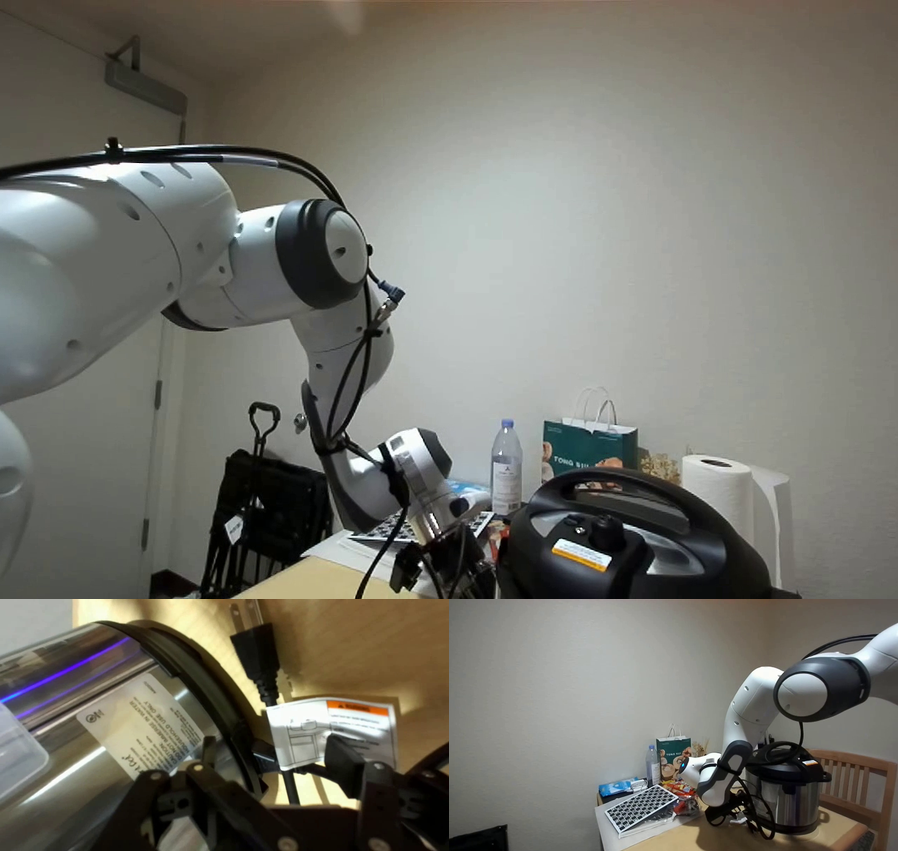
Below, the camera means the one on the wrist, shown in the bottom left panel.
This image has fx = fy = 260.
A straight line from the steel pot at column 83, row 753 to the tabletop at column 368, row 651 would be 16 cm long.
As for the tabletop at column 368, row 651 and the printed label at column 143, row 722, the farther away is the printed label.
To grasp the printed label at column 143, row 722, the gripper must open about 6 cm.
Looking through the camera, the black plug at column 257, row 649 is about 16 cm away.
